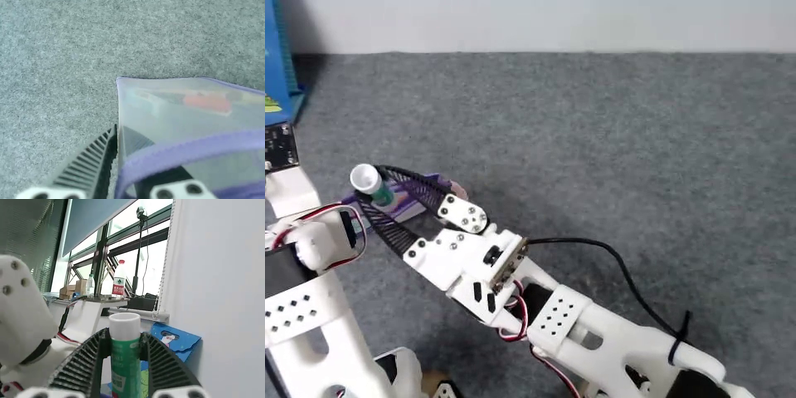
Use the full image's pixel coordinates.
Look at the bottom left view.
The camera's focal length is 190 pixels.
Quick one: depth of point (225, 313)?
About 49.2 centimetres.
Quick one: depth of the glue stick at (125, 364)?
About 12.4 centimetres.
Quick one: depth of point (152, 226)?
About 120.1 centimetres.
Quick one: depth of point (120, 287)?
About 105.2 centimetres.
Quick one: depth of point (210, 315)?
About 52.2 centimetres.
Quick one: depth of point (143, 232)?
About 131.6 centimetres.
